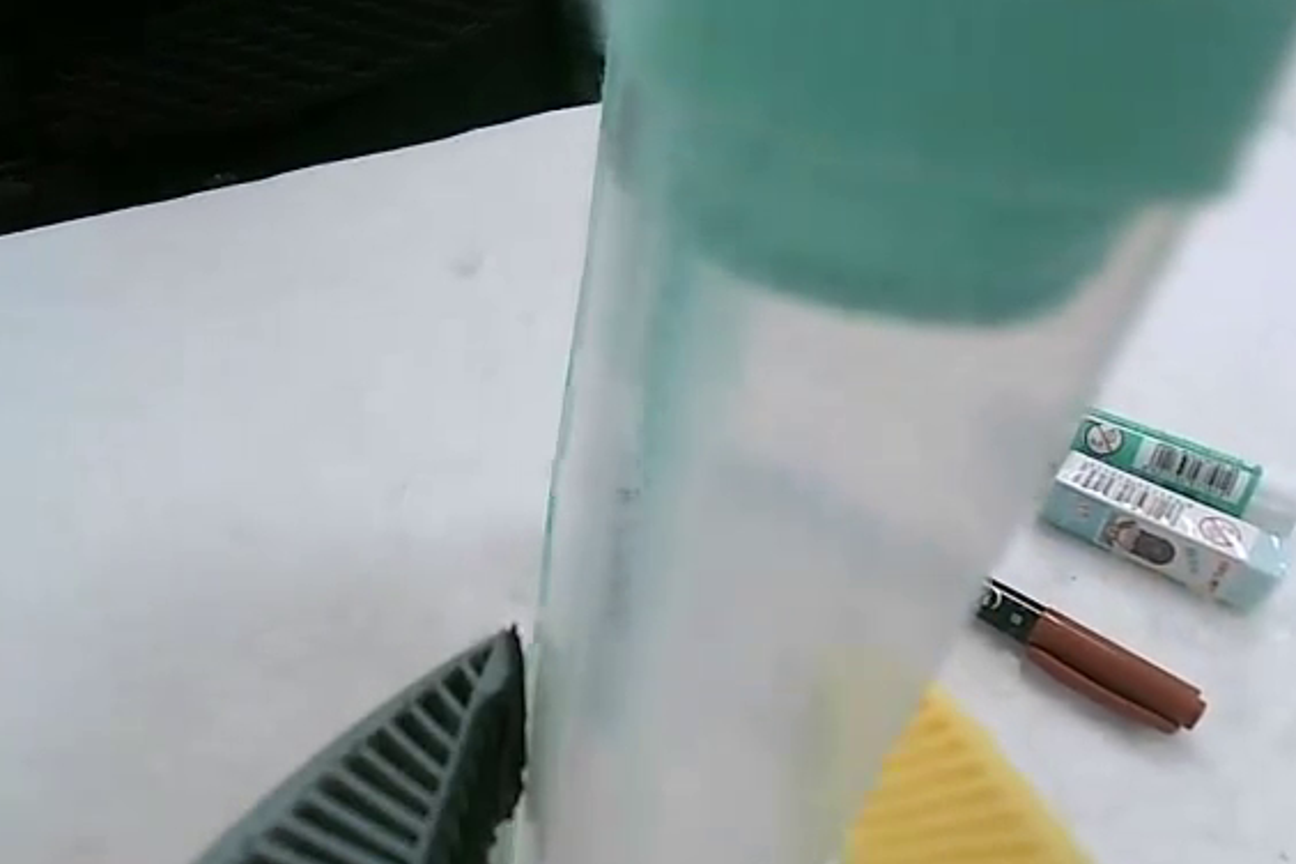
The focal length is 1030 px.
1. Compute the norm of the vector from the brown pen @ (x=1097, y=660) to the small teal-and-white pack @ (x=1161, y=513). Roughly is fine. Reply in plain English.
Roughly 2 in in a straight line.
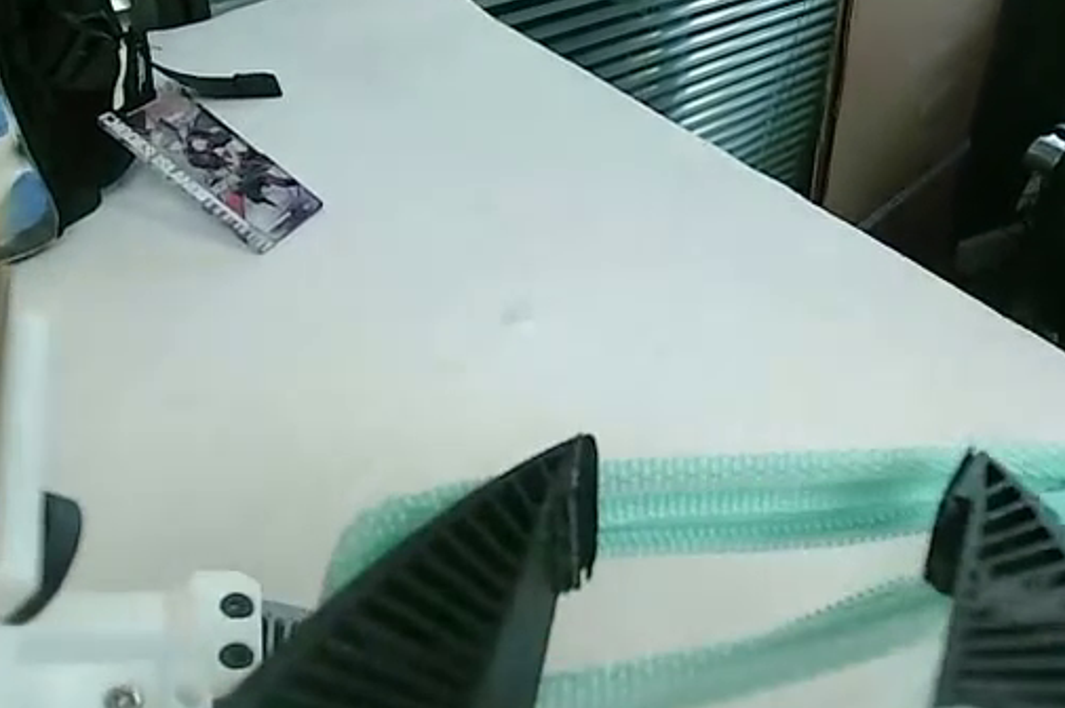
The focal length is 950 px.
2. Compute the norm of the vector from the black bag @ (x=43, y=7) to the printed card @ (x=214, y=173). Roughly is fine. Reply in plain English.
Roughly 4 in in a straight line.
